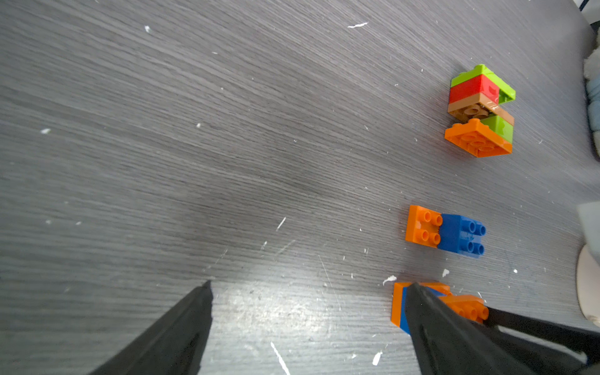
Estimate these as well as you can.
What's the horizontal offset of the blue square lego brick at (461, 231) from the tool tip in this view?
Right: 5.4 in.

From the wrist camera view, how far is the block at (472, 136) from the fingertips?
Approximately 9.1 in.

How far forward is the blue square lego brick at (461, 231), measured from the fingertips along where the gripper points?
Approximately 3.3 in.

